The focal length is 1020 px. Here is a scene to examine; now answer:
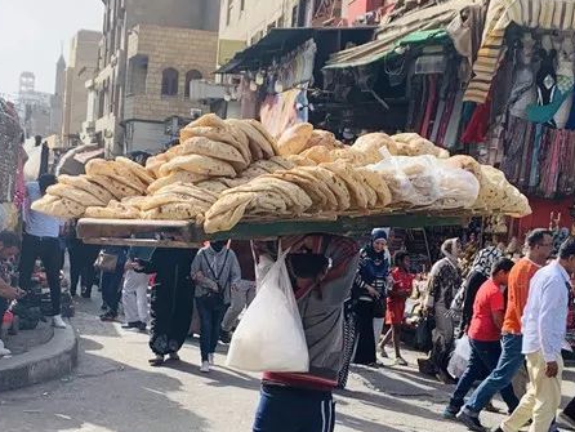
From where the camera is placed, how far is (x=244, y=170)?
15.9 feet

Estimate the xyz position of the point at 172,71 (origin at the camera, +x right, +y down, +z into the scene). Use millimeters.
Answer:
(-4478, -5596, 39990)

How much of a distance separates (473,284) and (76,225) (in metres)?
6.03

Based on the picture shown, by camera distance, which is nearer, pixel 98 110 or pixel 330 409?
pixel 330 409

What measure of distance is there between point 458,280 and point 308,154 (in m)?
6.72

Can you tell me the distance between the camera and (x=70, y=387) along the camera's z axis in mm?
9556

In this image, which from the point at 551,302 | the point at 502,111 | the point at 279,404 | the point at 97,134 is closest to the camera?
the point at 279,404

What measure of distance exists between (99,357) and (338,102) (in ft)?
19.7

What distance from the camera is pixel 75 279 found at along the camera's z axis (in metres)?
16.9

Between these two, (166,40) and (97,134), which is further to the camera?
(97,134)

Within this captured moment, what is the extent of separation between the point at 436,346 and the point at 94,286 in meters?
9.58

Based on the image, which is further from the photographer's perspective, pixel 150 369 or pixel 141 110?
pixel 141 110

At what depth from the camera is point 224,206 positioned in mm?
4109

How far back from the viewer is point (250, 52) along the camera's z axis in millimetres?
17956

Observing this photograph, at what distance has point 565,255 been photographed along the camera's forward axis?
811 cm

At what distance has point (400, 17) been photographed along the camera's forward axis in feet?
52.6

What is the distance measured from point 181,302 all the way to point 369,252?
234 cm

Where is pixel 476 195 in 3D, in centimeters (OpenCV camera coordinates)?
(92, -10, 493)

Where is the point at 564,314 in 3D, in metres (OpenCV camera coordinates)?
(2.17, 0.77, 7.88)

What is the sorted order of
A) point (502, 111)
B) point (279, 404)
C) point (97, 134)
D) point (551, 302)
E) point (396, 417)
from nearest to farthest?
point (279, 404) < point (551, 302) < point (396, 417) < point (502, 111) < point (97, 134)

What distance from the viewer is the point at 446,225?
5194mm

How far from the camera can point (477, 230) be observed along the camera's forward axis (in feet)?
43.6

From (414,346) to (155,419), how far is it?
6277mm
